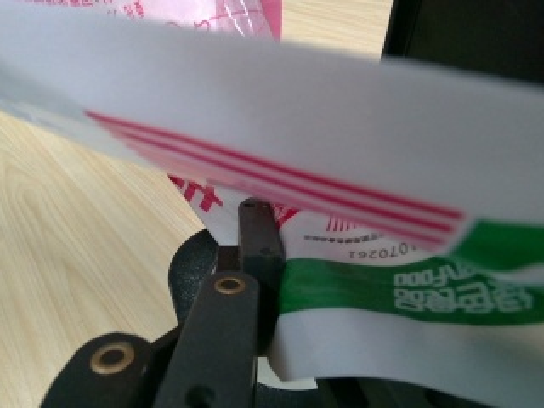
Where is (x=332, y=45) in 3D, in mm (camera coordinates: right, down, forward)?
(56, -150, 354)

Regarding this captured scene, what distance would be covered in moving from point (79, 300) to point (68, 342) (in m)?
0.027

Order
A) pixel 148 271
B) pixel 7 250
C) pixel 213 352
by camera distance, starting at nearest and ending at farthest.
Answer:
pixel 213 352 < pixel 148 271 < pixel 7 250

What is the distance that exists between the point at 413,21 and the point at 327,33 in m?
0.295

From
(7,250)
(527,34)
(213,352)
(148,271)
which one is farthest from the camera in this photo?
(7,250)

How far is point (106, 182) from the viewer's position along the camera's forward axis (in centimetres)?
28.6

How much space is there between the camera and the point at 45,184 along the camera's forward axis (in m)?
0.297

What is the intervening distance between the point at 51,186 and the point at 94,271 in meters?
0.109

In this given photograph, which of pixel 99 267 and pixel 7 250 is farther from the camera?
pixel 7 250

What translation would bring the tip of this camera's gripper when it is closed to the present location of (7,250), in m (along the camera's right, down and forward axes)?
(-0.195, 0.028, 0.144)

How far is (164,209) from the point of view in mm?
258

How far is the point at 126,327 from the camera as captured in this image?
0.673 ft

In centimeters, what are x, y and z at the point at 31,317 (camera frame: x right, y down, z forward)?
(-15.1, 7.1, 21.8)

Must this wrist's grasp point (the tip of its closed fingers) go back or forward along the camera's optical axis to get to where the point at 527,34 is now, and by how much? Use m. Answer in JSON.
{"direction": "back", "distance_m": 0.036}

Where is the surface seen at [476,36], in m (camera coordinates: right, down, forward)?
(0.045, -0.037, 0.086)

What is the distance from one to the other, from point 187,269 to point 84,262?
0.509 ft

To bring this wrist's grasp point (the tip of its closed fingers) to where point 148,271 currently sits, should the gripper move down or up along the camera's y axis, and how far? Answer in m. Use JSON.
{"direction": "down", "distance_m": 0.036}

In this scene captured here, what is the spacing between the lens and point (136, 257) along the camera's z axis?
0.235 meters

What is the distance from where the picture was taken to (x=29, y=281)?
23.6 cm

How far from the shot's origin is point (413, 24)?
100 millimetres

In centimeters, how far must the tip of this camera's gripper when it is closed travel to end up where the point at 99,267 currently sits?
16.9

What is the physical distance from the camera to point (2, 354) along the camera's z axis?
205 millimetres

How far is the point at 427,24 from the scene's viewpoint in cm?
9.6

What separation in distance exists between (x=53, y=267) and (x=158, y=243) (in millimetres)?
77

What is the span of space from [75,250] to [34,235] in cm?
4.5
